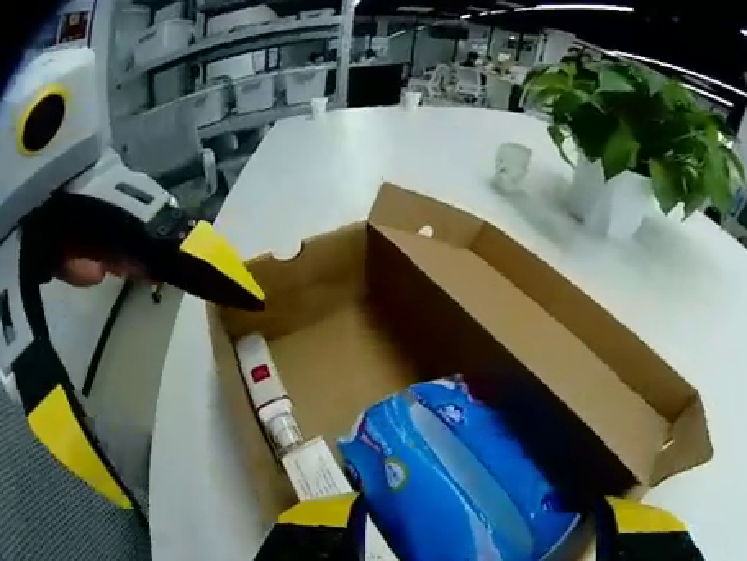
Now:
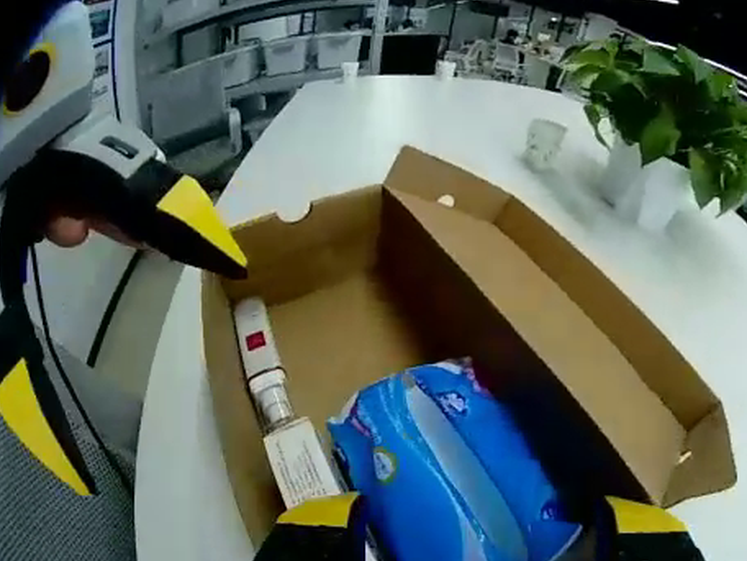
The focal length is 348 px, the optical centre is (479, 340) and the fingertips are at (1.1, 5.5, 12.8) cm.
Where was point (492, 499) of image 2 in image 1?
[497, 497]
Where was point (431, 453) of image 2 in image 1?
[437, 459]
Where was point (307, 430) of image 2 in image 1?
[321, 448]
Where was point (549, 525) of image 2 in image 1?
[550, 516]
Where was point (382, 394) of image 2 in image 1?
[387, 411]
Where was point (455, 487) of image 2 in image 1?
[462, 488]
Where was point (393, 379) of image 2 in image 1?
[396, 397]
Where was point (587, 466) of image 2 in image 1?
[579, 461]
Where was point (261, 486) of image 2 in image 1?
[281, 504]
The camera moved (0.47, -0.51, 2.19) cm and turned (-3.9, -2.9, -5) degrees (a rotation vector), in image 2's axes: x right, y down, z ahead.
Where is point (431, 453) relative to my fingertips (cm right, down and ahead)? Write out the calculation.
Same point in image 1: (437, 459)
Lens distortion: small
With the camera's turn undone = (437, 459) rotated by (3.9, 2.9, 5) degrees = (447, 429)
Parallax in y = 429 - 453 = -24 px
Pixels from centre = 429 - 340 = 89 px
Depth = (focal length * move down - pixels from centre * move ahead) / parallax = (348 * (-0.51) - 89 * 2.19) / (-24) = (-177.48 - 194.91) / (-24) = -372.39 / (-24) = 15.5 cm
Right of the camera: about -2.2 cm
Down from the camera: about 5.3 cm
Offset = (right, down, depth) - fingertips = (-2.2, 5.3, 15.5) - (1.1, 5.5, 12.8) = (-3.3, -0.2, 2.7) cm
Between the fingers? no
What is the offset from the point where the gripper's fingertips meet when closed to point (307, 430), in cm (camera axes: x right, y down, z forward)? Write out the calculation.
Same point in image 1: (321, 448)
Lens distortion: large, but it has little effect on this depth
With the camera's turn undone = (321, 448) rotated by (3.9, 2.9, 5) degrees = (337, 408)
Parallax in x = 337 - 307 = 30 px
Pixels from centre = 337 - 479 = -142 px
Depth = (focal length * move right - pixels from centre * move ahead) / parallax = (348 * 0.47 - (-142) * 2.19) / 30 = (163.56 - (-310.98)) / 30 = 474.54 / 30 = 15.8 cm
Right of the camera: about -8.8 cm
Down from the camera: about 4.6 cm
Offset = (right, down, depth) - fingertips = (-8.8, 4.6, 15.8) - (1.1, 5.5, 12.8) = (-9.9, -0.9, 3.0) cm
Between the fingers? no
